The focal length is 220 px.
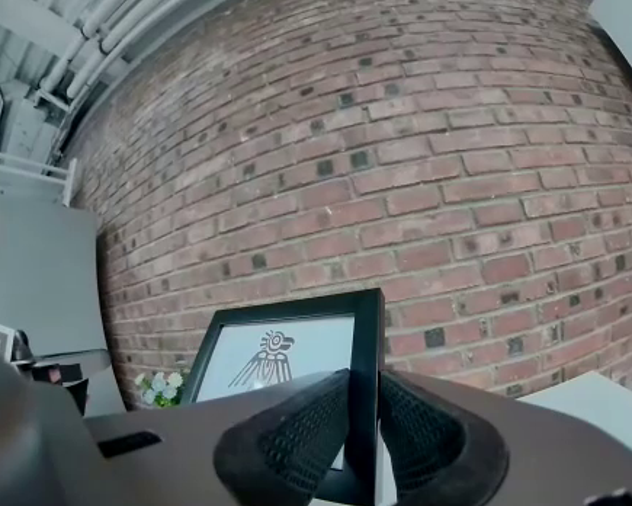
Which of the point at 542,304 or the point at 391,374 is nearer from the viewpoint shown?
the point at 391,374

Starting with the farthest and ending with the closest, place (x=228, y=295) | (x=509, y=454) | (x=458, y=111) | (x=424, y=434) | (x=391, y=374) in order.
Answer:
(x=228, y=295)
(x=458, y=111)
(x=391, y=374)
(x=424, y=434)
(x=509, y=454)

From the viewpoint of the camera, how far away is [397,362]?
0.403m

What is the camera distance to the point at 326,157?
1.613 feet

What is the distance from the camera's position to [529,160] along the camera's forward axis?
12.85 inches

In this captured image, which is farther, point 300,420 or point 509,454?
point 300,420

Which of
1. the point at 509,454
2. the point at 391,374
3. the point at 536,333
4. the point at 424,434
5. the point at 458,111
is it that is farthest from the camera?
the point at 458,111

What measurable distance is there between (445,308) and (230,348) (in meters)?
0.393

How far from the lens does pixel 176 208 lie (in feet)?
2.119

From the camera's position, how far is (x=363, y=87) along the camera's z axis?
0.472 m

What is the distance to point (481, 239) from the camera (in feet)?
1.186

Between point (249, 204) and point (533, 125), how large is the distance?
723 millimetres

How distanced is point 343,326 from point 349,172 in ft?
1.350

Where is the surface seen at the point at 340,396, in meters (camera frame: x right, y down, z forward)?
(0.009, 0.070, 0.096)

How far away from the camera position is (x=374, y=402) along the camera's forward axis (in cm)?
9.5

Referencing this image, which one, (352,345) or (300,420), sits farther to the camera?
(352,345)

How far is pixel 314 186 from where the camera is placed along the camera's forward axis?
1.614ft

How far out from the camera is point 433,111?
0.413m

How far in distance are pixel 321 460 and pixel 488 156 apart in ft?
1.829

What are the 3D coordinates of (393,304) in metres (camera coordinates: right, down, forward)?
(0.154, 0.105, 0.418)

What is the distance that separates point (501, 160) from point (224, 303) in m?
0.741

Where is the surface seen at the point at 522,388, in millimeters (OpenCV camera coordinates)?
(437, 303, 295)

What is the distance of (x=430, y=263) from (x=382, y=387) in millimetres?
361
